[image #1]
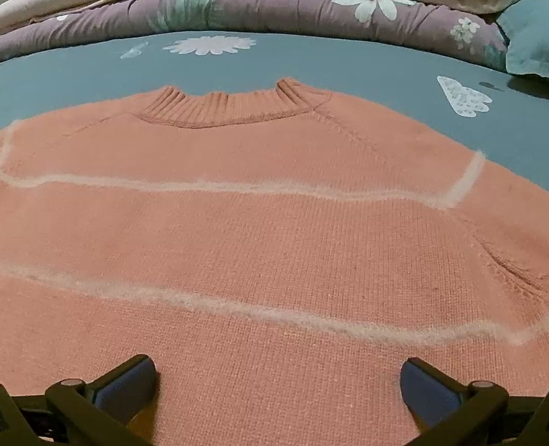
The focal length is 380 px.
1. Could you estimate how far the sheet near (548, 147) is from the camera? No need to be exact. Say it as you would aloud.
Three hundred twenty-two millimetres
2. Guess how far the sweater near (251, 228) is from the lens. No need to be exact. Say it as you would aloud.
One hundred ninety-nine millimetres
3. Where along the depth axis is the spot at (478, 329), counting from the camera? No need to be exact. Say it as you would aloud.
One hundred forty millimetres
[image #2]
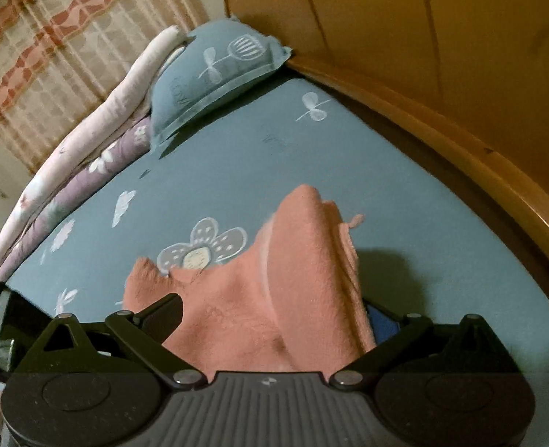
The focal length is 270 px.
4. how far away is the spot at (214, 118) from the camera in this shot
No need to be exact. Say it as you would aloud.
Six hundred fifty-seven millimetres
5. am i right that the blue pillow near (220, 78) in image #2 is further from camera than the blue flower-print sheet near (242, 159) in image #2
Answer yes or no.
Yes
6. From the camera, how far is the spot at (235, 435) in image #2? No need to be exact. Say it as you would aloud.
Thirty-six millimetres
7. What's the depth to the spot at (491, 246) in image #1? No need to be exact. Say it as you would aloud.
One hundred seventy-eight millimetres
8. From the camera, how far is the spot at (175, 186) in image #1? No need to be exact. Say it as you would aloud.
Two hundred thirty-two millimetres
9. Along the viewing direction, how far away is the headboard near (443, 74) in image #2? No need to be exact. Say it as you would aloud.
One hundred seventy-nine millimetres
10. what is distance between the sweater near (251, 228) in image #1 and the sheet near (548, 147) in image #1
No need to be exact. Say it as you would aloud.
Three hundred thirty-five millimetres
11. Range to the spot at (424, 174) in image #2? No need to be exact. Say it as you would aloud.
Two hundred seventy-seven millimetres
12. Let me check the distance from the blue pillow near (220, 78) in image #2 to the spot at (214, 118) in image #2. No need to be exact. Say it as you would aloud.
One hundred eleven millimetres
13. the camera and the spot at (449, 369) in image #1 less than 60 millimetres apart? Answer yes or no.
No
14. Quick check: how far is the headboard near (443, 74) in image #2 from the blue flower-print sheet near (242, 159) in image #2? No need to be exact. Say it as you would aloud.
Three hundred fifty-three millimetres
